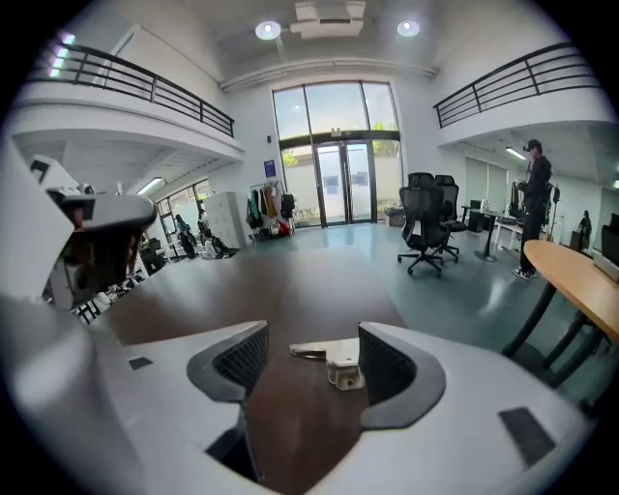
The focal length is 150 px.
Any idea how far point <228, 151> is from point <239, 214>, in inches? about 72.7 inches
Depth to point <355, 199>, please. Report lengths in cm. about 423.3 centimetres
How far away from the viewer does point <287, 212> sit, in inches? about 152.9 inches
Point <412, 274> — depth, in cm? about 164.0 centimetres
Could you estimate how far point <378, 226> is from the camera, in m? about 3.928 metres
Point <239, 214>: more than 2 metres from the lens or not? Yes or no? yes
